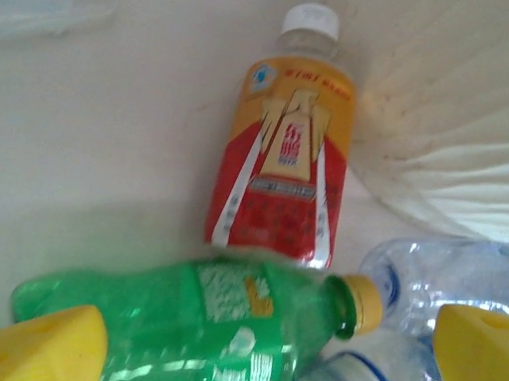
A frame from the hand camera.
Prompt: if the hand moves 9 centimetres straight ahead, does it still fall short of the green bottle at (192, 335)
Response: no

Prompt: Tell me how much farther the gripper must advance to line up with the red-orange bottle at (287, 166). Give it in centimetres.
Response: 8.4 centimetres

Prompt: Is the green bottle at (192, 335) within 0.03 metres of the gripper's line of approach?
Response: no

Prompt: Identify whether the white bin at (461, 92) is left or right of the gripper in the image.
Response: right

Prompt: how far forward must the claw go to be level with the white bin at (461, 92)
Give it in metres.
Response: 0.077 metres

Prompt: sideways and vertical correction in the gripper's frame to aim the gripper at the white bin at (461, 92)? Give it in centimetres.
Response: 7.2 centimetres to the right, 3.9 centimetres up

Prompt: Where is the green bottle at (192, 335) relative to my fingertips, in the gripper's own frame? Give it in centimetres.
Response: 2.8 centimetres to the left, 4.3 centimetres down, 3.6 centimetres forward

